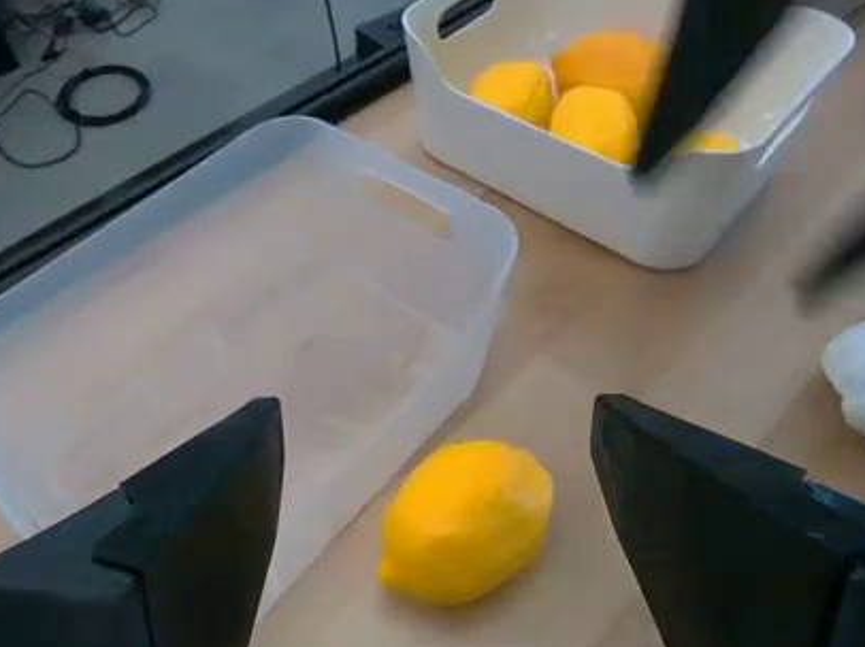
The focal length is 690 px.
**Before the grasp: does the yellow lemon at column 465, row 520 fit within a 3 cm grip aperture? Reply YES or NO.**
NO

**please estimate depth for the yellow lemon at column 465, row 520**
roughly 23.4 cm

